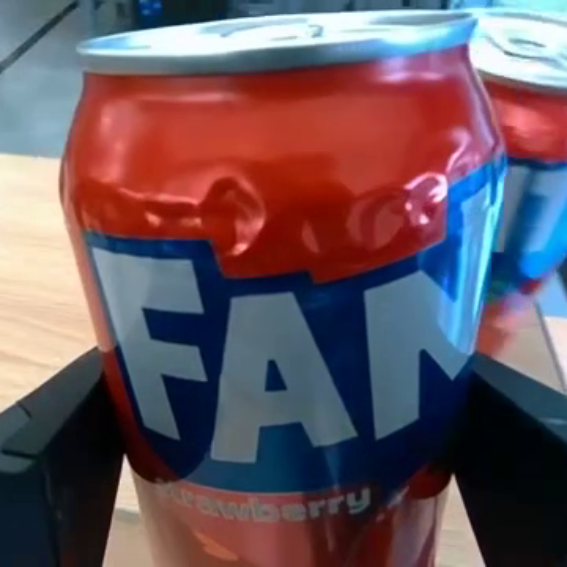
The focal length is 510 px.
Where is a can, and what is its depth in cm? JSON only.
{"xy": [282, 174], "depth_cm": 6.0}
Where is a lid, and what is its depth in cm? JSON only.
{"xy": [304, 40], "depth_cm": 5.9}
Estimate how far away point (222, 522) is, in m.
0.082
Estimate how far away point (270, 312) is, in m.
0.065
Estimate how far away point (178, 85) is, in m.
0.061
